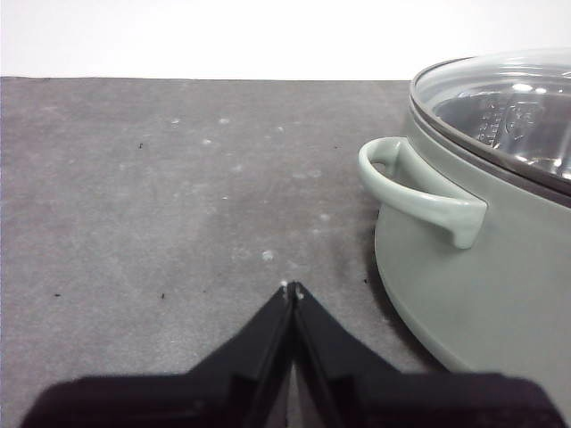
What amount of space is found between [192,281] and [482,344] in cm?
19.6

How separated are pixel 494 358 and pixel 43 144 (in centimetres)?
50.9

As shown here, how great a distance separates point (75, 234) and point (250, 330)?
299 millimetres

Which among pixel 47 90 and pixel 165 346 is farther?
pixel 47 90

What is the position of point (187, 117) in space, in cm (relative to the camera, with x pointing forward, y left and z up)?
(56.8, 14.6, 13.6)

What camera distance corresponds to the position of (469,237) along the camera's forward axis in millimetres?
179

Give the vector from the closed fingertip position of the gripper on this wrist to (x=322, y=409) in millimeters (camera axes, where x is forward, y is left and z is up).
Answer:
(-54, -6, -11)

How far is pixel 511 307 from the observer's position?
0.570 feet

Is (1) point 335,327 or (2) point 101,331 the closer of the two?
(1) point 335,327

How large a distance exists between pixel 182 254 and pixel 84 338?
0.093 m

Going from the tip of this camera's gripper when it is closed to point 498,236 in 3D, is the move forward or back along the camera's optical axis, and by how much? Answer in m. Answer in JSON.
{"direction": "forward", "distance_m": 0.039}

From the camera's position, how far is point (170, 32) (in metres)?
0.679

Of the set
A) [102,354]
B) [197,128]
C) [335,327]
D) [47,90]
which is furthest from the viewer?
[47,90]

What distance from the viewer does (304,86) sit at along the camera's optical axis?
69.5cm

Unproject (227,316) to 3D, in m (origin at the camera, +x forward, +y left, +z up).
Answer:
(0.273, 0.044, -0.069)

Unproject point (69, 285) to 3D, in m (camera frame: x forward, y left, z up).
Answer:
(0.293, 0.160, -0.051)

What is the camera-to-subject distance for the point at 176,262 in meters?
0.316

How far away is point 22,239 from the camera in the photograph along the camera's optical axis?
1.100 feet

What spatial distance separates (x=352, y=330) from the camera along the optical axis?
0.267m

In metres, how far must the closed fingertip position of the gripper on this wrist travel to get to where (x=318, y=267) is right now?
0.186

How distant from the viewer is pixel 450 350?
0.690 ft

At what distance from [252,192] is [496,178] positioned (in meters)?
0.270

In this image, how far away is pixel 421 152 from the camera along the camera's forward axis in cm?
20.8

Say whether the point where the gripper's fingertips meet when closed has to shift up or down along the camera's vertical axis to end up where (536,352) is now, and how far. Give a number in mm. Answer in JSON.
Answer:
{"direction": "down", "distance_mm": 31}

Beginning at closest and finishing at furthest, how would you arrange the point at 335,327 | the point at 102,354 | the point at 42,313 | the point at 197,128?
the point at 335,327 → the point at 102,354 → the point at 42,313 → the point at 197,128

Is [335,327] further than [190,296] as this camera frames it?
No

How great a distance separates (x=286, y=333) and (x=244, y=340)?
2.0 cm
